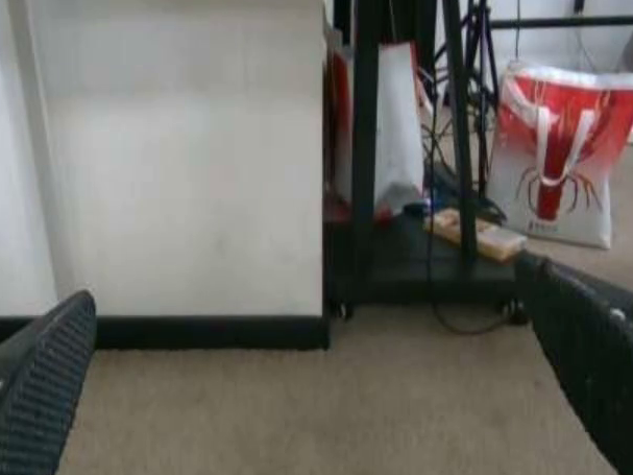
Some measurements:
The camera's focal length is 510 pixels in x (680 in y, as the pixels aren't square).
(1) How far is pixel (110,284) from where the picture was taken?
(A) 17 inches
(B) 138 inches
(C) 33 inches
(D) 68 inches
Solution: (C)
(2) Looking at this photo, what's the depth of pixel (139,45)?
(A) 30 inches
(B) 15 inches
(C) 21 inches
(D) 41 inches
Solution: (A)
(3) Can you estimate how far the black wheeled stand at pixel (415,179) is from pixel (24,118)?
(A) 29 inches
(B) 14 inches
Solution: (A)
(4) Is the black wheeled stand at pixel (415,179) in excess of 100 inches from the lens?
(A) No
(B) Yes
Solution: (A)
(5) Estimate the true distance between pixel (344,74) and pixel (139,45).
(A) 11 inches
(B) 7 inches
(C) 16 inches
Solution: (C)
(6) Depth to pixel (127,387), please.
(A) 31 inches
(B) 54 inches
(C) 18 inches
(D) 11 inches
Solution: (A)
(7) How far away does pixel (20,218) sit from the point where this was shot?
(A) 15 inches
(B) 32 inches
Solution: (B)
(8) Roughly how much farther back than pixel (24,118) is pixel (587,180)?
(A) 5 inches
(B) 22 inches
(C) 10 inches
(D) 2 inches
Solution: (B)
